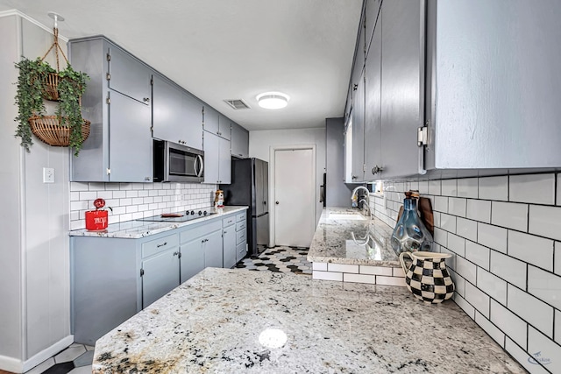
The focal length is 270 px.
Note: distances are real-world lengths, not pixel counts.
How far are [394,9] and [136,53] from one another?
2.19m

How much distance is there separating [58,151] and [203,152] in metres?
1.62

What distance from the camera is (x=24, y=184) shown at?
1736mm

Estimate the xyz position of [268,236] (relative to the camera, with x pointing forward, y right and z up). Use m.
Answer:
(5.04, -0.22, -0.93)

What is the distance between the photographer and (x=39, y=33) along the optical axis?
182cm

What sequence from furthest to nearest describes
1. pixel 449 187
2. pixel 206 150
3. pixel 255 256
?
pixel 255 256 > pixel 206 150 > pixel 449 187

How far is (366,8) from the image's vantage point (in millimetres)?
1481

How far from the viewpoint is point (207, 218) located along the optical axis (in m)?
3.01

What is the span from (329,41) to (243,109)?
1.98 metres

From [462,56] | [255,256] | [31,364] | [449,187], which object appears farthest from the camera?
[255,256]

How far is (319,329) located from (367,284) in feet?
1.51

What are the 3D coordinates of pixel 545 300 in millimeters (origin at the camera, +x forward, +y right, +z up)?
(540, 538, -231)

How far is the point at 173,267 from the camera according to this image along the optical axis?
2383mm

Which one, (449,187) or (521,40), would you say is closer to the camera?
(521,40)

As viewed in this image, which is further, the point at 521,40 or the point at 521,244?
the point at 521,244

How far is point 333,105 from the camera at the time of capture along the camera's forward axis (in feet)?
11.9

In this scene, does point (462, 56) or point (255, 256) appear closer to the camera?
point (462, 56)

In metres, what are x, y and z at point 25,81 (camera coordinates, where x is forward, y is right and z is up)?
(1.63, -1.56, 0.64)

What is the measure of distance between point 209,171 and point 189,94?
41.1 inches

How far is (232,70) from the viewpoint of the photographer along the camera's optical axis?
2.53 metres

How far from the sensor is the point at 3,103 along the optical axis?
1.75 meters

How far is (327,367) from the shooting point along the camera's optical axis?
0.59 m

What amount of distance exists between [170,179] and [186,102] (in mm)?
1020
